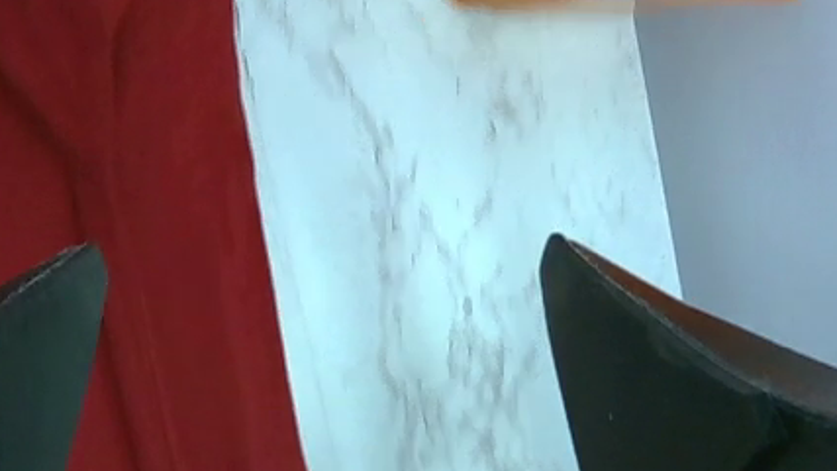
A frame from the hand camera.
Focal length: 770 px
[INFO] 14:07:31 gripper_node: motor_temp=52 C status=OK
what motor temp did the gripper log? 52 C
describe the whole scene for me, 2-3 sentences The camera looks down at a white surface with grey marble veining, with dark red cloth along the left and a plain grey-blue area on the right. Two dark gripper fingers reach in from the lower left and lower right. A blurry orange-tan shape is partly visible at the top edge.
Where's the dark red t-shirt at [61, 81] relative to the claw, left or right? left
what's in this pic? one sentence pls A wrist or gripper camera view of a white marble-patterned surface with dark red fabric on the left and dark gripper fingers at both sides.
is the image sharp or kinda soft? It's fairly soft and low-detail, with a blurry patch at the top edge.
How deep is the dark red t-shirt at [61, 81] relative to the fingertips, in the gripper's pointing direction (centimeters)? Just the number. 19.7
